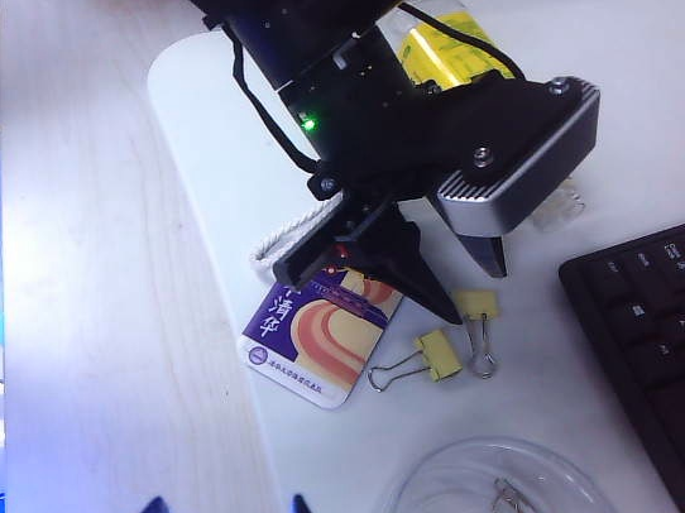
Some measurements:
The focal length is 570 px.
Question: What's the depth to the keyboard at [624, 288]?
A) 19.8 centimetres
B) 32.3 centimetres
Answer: B

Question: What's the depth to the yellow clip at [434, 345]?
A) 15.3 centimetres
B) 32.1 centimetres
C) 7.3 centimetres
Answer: B

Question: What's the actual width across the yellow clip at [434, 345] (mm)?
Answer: 17 millimetres

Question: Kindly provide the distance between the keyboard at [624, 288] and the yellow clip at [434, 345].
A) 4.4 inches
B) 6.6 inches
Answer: A

